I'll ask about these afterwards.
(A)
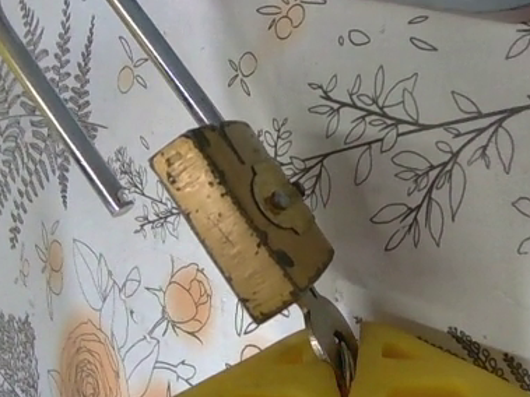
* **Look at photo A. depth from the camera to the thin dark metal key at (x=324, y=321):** 3 inches
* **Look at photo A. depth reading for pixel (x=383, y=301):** 4 inches
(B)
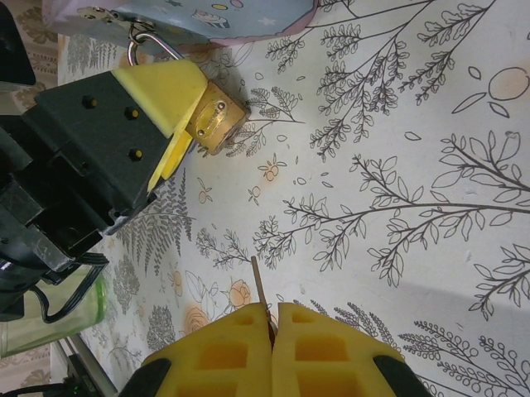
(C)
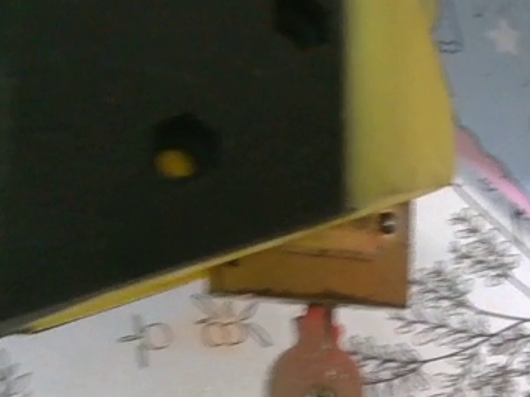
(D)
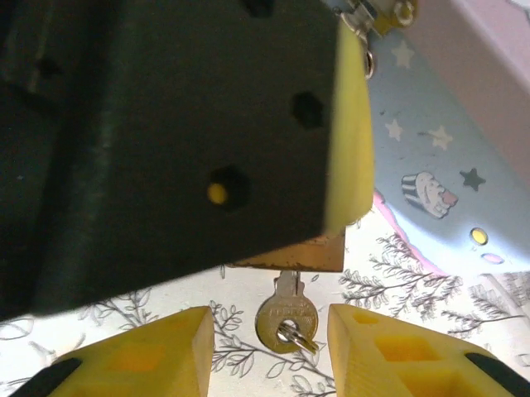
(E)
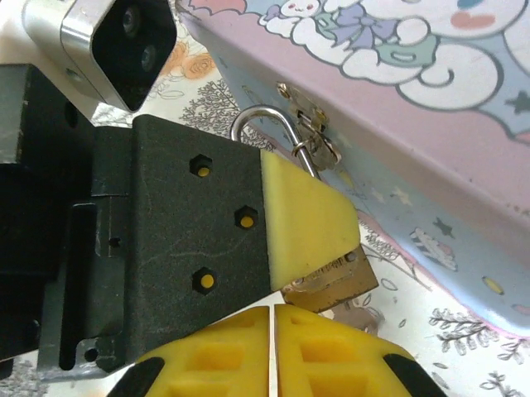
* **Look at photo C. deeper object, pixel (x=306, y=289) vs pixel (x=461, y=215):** Pixel (x=461, y=215)
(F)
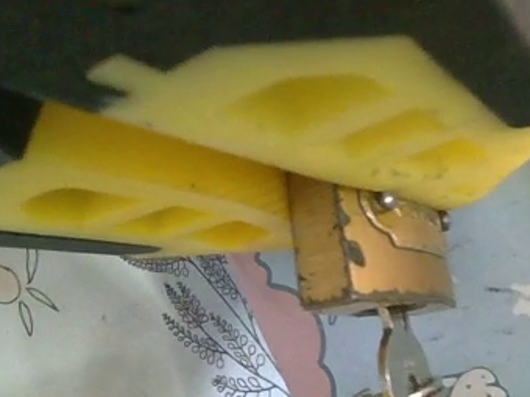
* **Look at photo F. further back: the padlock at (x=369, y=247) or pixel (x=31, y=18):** The padlock at (x=369, y=247)
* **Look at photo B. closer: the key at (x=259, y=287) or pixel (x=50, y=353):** The key at (x=259, y=287)
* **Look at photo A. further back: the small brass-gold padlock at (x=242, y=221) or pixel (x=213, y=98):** Pixel (x=213, y=98)
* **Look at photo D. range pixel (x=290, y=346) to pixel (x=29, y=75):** 3 inches
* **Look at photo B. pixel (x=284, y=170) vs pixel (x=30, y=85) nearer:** Pixel (x=284, y=170)
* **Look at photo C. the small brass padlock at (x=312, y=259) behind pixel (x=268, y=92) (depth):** 1 inch
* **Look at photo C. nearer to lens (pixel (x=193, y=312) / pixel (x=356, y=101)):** Pixel (x=356, y=101)
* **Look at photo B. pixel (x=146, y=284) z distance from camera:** 11 inches
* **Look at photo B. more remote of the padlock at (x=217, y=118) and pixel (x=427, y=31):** The padlock at (x=217, y=118)
